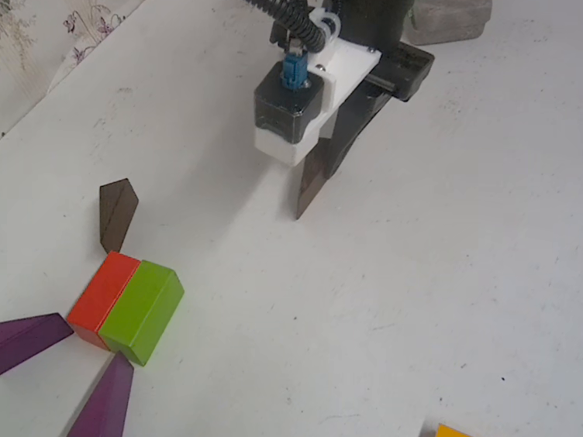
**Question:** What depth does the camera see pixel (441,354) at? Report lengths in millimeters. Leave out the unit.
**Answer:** 342

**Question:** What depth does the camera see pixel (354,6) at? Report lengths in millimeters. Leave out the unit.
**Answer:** 337

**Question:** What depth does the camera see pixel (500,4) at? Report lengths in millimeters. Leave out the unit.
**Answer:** 548

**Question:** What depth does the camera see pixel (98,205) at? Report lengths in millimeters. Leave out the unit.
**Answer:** 455

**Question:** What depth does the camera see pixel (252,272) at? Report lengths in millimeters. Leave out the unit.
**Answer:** 393

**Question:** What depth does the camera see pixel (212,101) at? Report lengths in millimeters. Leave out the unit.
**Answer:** 521

